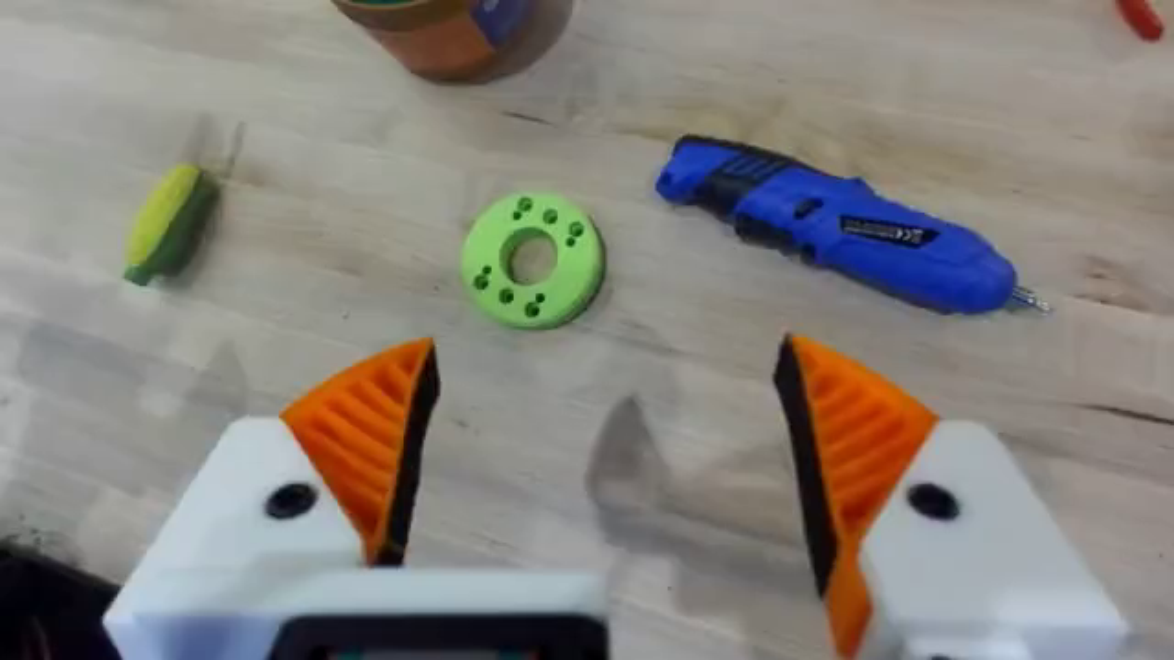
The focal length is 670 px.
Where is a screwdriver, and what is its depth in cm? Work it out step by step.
Position in the image: (835, 220)
Endpoints: (671, 157), (1046, 305)
Apparent size = √((1046 - 671)² + (305 - 157)²) = 403 px
Real size ≈ 23.3 cm
Depth = focal length · real size / apparent size = 670 · 23.3 / 403 = 38.7 cm
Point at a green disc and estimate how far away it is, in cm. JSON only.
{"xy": [534, 261], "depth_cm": 44.1}
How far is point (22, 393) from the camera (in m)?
0.495
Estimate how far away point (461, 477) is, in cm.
42.6
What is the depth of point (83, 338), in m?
0.495
